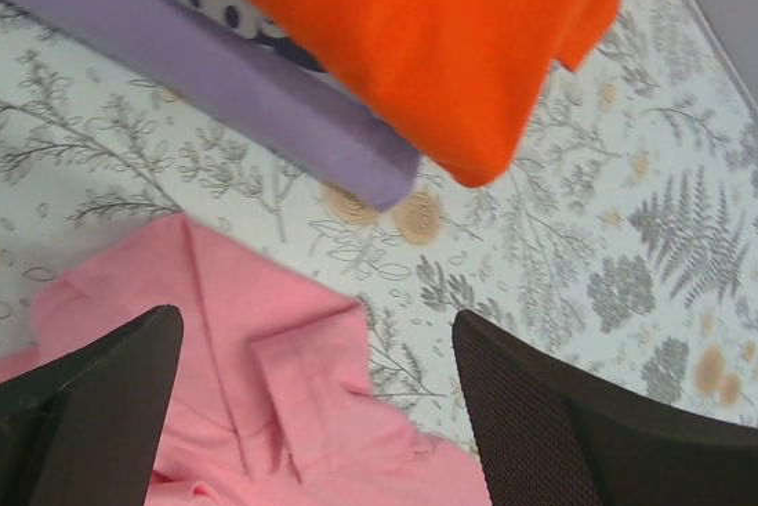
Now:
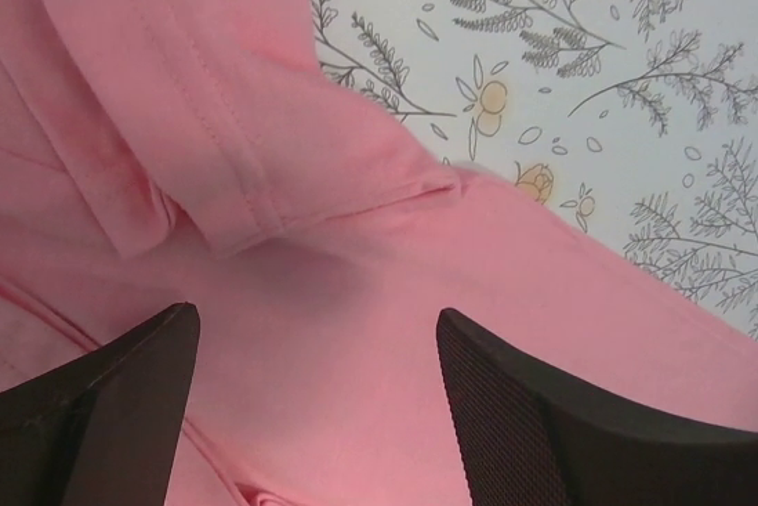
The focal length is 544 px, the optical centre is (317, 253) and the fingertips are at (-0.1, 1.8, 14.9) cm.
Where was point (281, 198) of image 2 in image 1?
[341, 456]
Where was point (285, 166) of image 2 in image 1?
[347, 440]
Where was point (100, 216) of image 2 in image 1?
[247, 458]
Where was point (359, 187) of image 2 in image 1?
[381, 451]
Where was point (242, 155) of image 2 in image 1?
[330, 434]
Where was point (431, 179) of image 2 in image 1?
[418, 449]
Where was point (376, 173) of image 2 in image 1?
[390, 445]
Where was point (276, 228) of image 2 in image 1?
[335, 471]
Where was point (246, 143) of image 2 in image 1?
[334, 429]
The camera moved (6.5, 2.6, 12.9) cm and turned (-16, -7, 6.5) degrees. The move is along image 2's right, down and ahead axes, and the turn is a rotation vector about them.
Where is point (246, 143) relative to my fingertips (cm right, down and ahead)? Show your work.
In image 1: (334, 429)
Lens distortion: small
Corrected for the turn = (334, 429) rotated by (16, 7, -6.5) degrees = (410, 266)
Disparity in x = 410 − 246 = 164 px
Pixels from centre = 410 − 317 = 93 px
Depth = (focal length × move right − pixels from centre × move ahead) ÷ disparity = (544 × 6.5 − 93 × 12.9) ÷ 164 = (3536 − 1199.7) ÷ 164 = 2336.3 ÷ 164 = 14.2 cm
Right of the camera = (x − centre x) × depth ÷ focal length = (246 − 317) × 14.2 ÷ 544 = -1.9 cm
Down from the camera = (y − centre y) × depth ÷ focal length = (143 − 253) × 14.2 ÷ 544 = -2.9 cm
Offset = (right, down, depth) − fingertips = (-1.9, -2.9, 14.2) − (-0.1, 1.8, 14.9) = (-1.8, -4.7, -0.7) cm
Between the fingers? no
